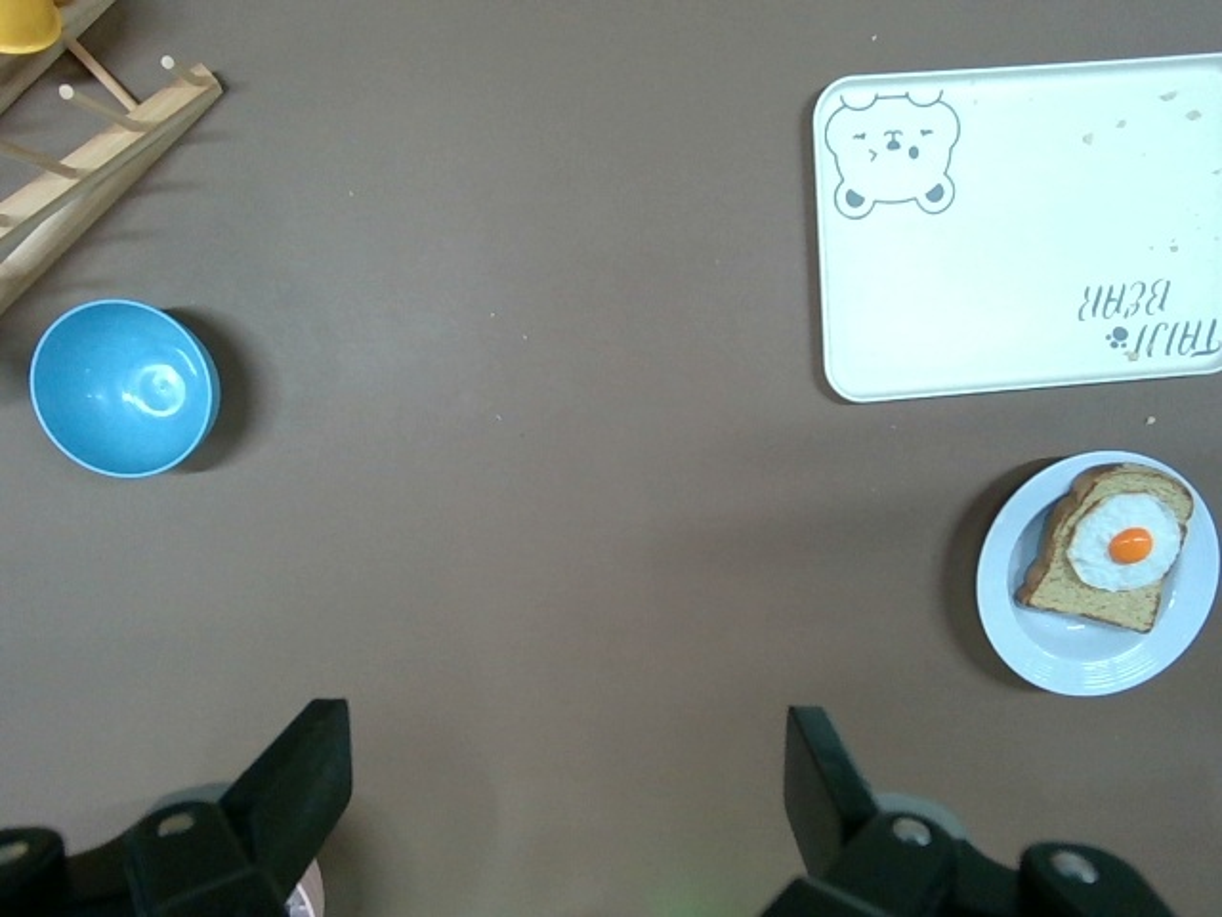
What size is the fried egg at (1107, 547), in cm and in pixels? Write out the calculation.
Physical size ≈ 9.1 cm
Opposite edges: (1069, 560), (1176, 525)
Size in pixels = √((1176 − 1069)² + (560 − 525)²) = 113 px
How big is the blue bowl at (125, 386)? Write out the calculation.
Physical size ≈ 13.2 cm
Opposite edges: (61, 449), (183, 327)
Size in pixels = √((183 − 61)² + (449 − 327)²) = 173 px
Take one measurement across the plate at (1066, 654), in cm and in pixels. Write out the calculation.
Physical size ≈ 21.9 cm
Opposite edges: (1098, 451), (1098, 694)
Size in pixels = 694 − 451 = 243 px
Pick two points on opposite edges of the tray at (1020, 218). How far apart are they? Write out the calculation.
Physical size ≈ 26.8 cm
Opposite edges: (1014, 68), (1033, 386)
Size in pixels = √((1033 − 1014)² + (386 − 68)²) = 319 px
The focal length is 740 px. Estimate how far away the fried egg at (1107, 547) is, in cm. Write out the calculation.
Distance = focal length × physical size / size in pixels = 740 × 9.1 / 113 = 59.6 cm
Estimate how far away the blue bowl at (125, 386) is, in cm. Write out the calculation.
Distance = focal length × physical size / size in pixels = 740 × 13.2 / 173 = 56.5 cm
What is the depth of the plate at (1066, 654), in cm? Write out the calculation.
Distance = focal length × physical size / size in pixels = 740 × 21.9 / 243 = 66.7 cm
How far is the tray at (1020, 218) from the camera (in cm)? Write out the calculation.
Distance = focal length × physical size / size in pixels = 740 × 26.8 / 319 = 62.2 cm
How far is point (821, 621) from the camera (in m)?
0.67
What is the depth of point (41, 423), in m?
0.56
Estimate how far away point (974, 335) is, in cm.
64.1
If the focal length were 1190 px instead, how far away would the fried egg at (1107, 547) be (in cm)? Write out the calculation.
Distance = focal length × physical size / size in pixels = 1190 × 9.1 / 113 = 95.8 cm
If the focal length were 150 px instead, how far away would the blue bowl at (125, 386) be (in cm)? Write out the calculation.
Distance = focal length × physical size / size in pixels = 150 × 13.2 / 173 = 11.4 cm
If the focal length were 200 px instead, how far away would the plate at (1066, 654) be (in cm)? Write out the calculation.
Distance = focal length × physical size / size in pixels = 200 × 21.9 / 243 = 18.0 cm
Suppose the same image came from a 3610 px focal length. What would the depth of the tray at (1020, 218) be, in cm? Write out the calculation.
Distance = focal length × physical size / size in pixels = 3610 × 26.8 / 319 = 303.3 cm
